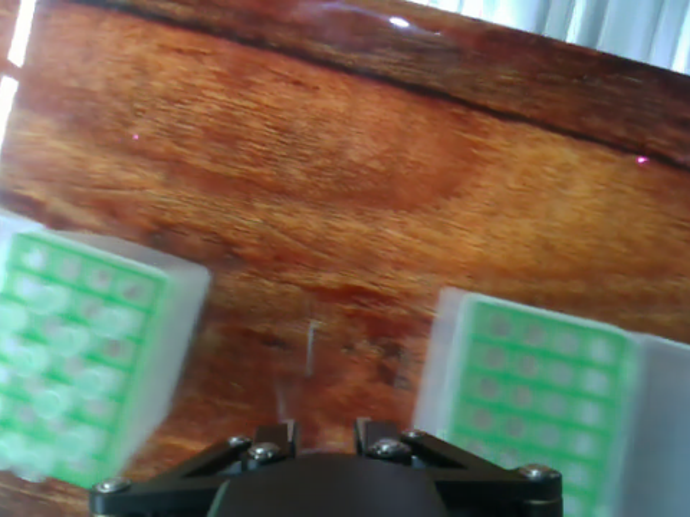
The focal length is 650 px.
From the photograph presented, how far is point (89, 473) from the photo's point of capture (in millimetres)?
348

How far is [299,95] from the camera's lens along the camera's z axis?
1.556ft

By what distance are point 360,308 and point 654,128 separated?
24.9 centimetres

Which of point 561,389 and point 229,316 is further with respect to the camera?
point 229,316

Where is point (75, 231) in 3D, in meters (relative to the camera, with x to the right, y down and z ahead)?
(-0.199, -0.020, 0.479)

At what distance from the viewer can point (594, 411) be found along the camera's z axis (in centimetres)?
34.3

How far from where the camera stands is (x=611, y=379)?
34.2cm

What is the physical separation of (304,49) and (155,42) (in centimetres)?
10.9

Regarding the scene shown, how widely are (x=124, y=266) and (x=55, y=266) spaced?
0.036m

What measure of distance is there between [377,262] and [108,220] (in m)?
0.201

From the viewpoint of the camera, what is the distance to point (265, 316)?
479 mm

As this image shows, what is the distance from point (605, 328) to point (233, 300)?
0.258m

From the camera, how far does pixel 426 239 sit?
1.561 feet

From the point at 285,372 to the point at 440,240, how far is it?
0.150m

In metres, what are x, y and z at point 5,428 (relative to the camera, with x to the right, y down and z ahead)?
(-0.180, 0.090, 0.345)

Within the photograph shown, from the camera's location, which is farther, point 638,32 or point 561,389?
point 638,32

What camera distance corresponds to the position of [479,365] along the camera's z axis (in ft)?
1.133

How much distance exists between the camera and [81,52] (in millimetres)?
475

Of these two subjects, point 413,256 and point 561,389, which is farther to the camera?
point 413,256

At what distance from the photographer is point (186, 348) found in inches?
18.84

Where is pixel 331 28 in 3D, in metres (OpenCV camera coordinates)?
(-0.010, -0.168, 0.473)
